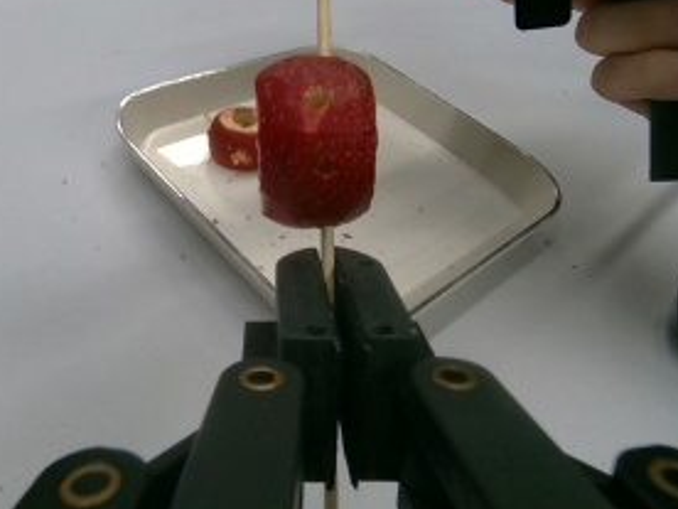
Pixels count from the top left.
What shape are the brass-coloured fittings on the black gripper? They are round rings.
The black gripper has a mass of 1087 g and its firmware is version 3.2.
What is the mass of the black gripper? 1087 g
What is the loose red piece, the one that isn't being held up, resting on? on the tray
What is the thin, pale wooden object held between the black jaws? It is a skewer.
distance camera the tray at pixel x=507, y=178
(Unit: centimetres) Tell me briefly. Estimated at 25.9 cm.
